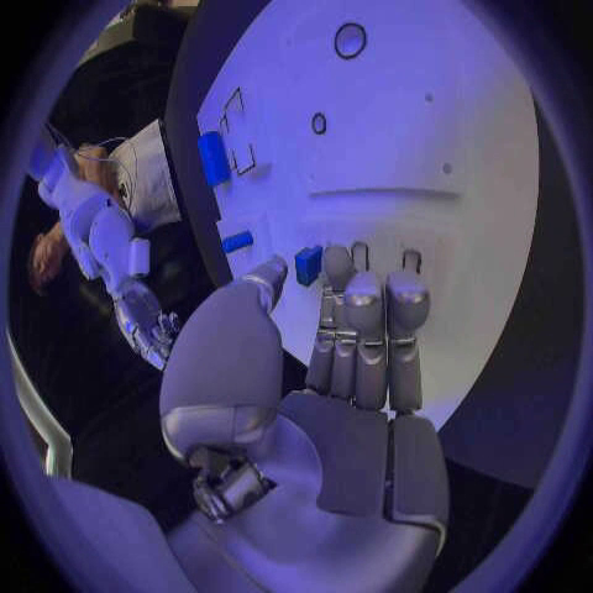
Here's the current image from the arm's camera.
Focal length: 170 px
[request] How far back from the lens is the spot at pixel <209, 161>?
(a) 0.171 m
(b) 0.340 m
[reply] a
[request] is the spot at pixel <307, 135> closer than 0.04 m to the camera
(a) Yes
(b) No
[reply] b
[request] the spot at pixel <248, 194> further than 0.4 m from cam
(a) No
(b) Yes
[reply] a
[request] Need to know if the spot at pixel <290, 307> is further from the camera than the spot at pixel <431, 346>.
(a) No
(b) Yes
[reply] b
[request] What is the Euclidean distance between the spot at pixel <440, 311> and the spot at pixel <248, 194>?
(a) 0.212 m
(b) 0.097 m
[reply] a
